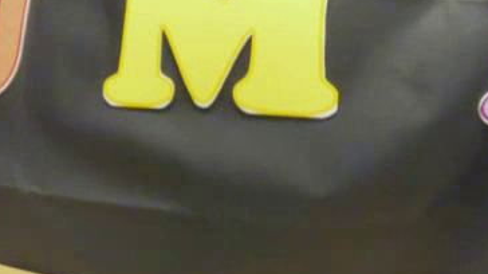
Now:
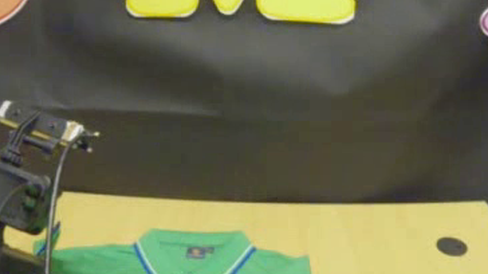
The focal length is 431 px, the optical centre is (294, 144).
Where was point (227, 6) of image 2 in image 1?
[203, 97]
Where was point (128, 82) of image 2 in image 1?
[103, 172]
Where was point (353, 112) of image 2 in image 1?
[339, 212]
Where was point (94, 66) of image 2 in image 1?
[71, 153]
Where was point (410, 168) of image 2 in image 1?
[406, 272]
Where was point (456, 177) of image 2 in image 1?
out of view
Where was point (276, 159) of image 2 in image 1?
[257, 261]
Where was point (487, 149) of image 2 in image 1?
out of view
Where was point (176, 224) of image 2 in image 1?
out of view
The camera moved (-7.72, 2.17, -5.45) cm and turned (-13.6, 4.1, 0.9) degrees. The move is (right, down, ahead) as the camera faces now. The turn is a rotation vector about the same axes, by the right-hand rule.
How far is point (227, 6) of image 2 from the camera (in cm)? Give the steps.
In image 1: (203, 97)
Lens distortion: too large to triangulate
Depth: about 63.6 cm
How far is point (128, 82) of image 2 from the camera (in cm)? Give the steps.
In image 1: (103, 172)
Lens distortion: too large to triangulate
Depth: about 66.4 cm
